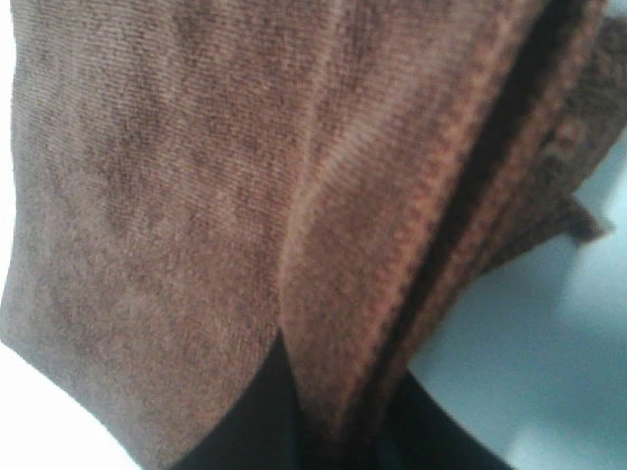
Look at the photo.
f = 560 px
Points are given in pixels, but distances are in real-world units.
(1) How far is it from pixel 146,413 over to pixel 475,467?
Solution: 10.7 cm
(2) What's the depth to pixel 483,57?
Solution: 7.0 cm
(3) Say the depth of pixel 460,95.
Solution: 7.3 cm
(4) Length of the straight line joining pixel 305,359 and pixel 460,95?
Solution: 4.8 cm
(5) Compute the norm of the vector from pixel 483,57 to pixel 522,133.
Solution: 1.1 cm
